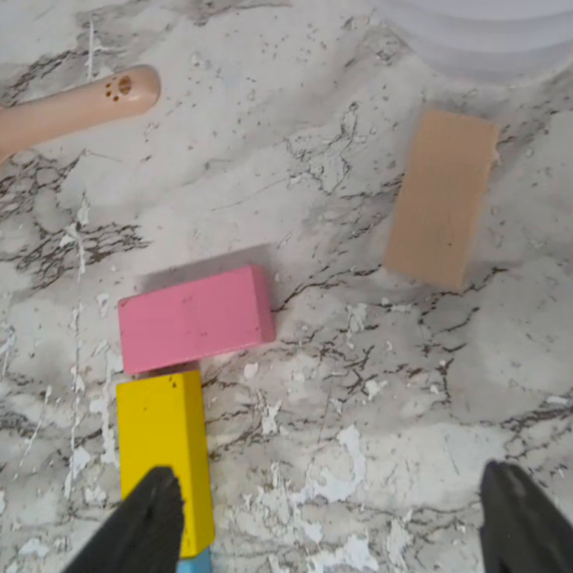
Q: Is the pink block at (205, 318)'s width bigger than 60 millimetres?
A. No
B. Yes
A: A
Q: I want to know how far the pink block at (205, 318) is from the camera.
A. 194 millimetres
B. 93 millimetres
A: A
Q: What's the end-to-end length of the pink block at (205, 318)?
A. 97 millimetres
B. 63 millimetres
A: B
